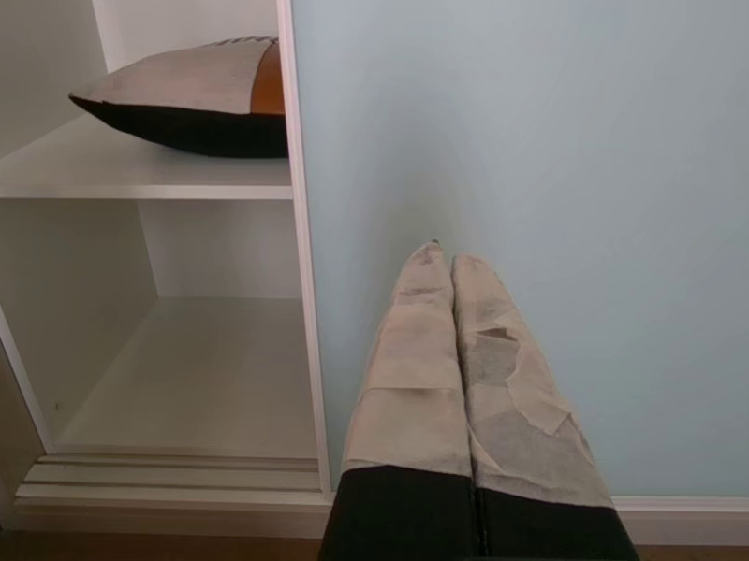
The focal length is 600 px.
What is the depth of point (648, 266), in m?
0.703
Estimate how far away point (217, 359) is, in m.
1.123
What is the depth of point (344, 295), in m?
0.714
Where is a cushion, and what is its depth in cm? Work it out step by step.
Pixel: (194, 99)
Edges: (172, 51), (180, 148)
Apparent size = sqrt((180 - 172)**2 + (148 - 51)**2) = 97 px
Physical size ~ 12.1 cm
Distance from the camera = focal length * physical size / apparent size = 600 * 12.1 / 97 = 74.8 cm
